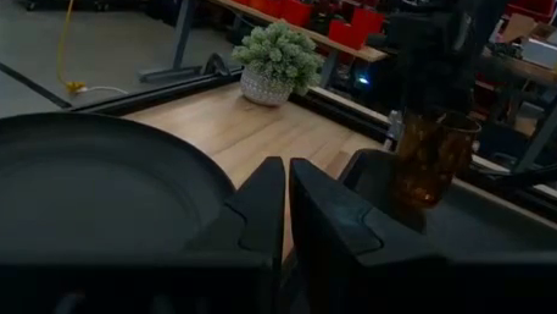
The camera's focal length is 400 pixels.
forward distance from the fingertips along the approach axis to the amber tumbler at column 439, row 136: 33.6 cm.
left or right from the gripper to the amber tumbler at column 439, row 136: Right.
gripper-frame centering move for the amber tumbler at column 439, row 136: Right by 21.0 cm, down by 13.5 cm.
